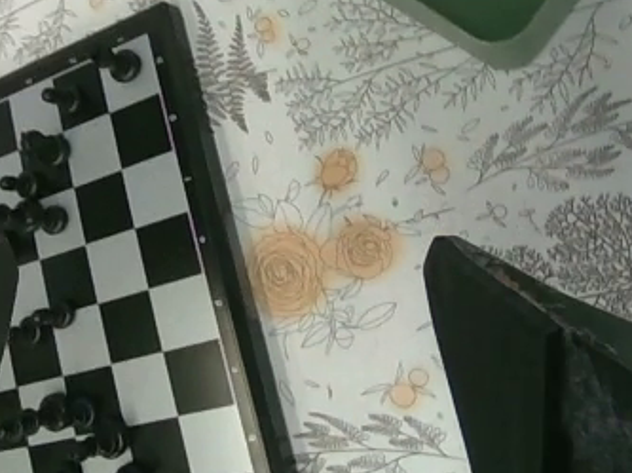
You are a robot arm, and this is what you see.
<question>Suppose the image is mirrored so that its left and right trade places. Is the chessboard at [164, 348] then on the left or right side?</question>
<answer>right</answer>
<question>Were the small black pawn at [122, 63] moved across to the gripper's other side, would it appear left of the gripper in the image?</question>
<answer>no</answer>
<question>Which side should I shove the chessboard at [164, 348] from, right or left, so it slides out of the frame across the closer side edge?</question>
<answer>right</answer>
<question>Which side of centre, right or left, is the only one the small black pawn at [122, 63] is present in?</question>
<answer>left</answer>
